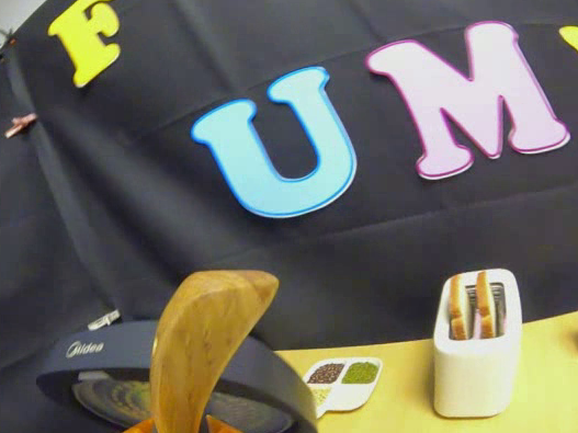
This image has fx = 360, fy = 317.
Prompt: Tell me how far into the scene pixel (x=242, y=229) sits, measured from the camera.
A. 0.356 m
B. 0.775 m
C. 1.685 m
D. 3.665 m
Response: B

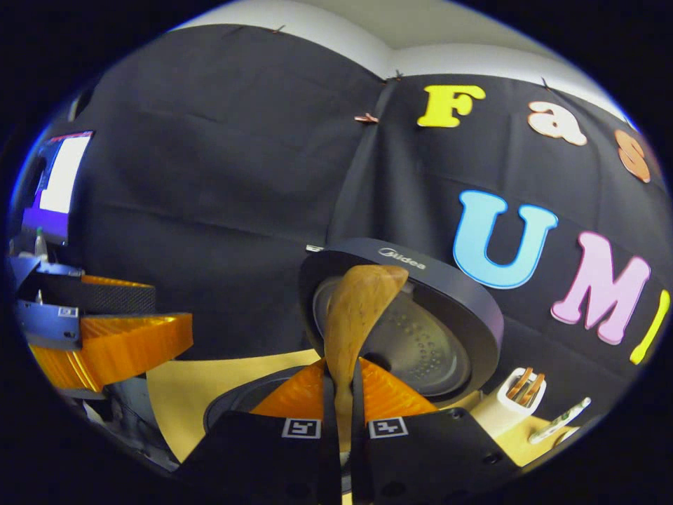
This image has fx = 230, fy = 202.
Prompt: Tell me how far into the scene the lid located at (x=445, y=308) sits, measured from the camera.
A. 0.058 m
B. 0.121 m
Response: B

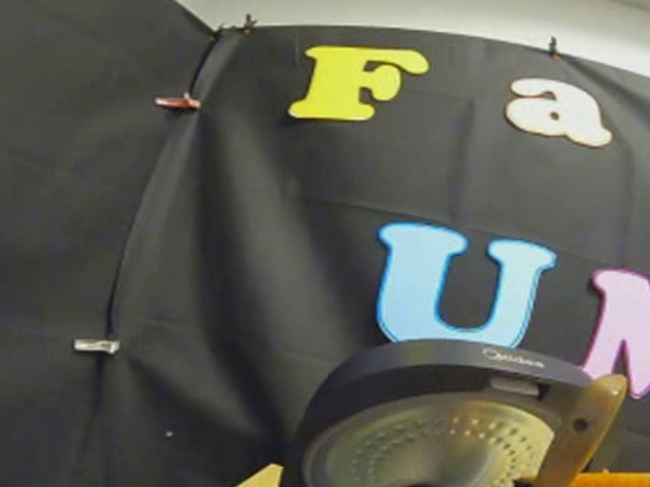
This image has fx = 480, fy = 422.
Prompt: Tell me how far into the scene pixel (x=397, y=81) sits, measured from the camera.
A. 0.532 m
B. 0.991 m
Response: B

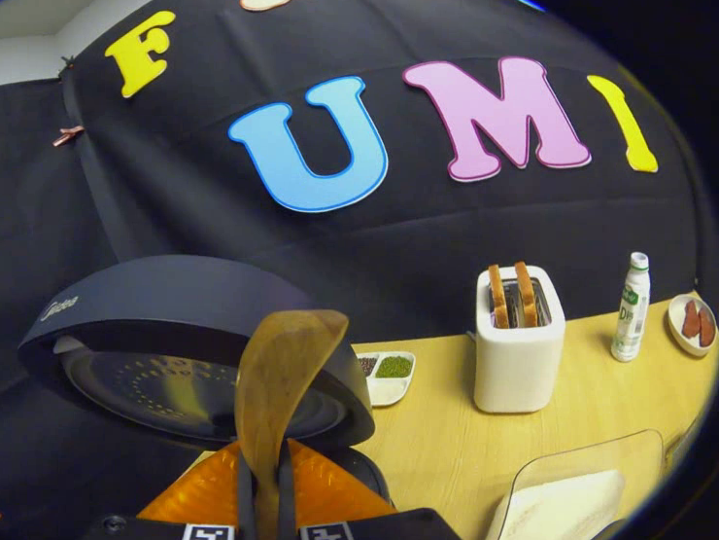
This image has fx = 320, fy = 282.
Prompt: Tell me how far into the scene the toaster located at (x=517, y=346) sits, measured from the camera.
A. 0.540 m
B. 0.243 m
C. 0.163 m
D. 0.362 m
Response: D

